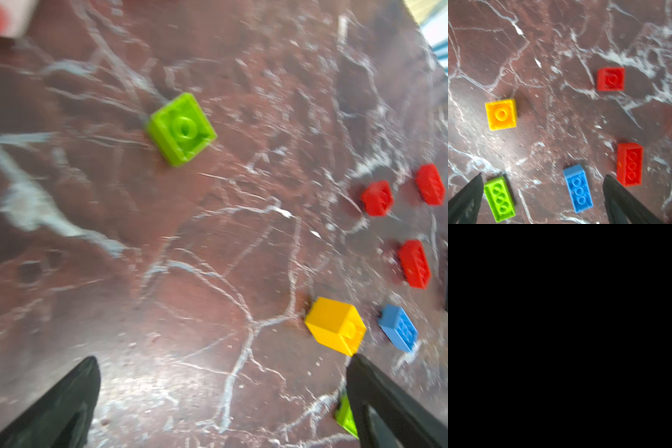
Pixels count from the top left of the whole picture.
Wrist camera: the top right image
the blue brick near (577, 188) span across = 3.4 centimetres
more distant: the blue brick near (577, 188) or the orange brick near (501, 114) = The blue brick
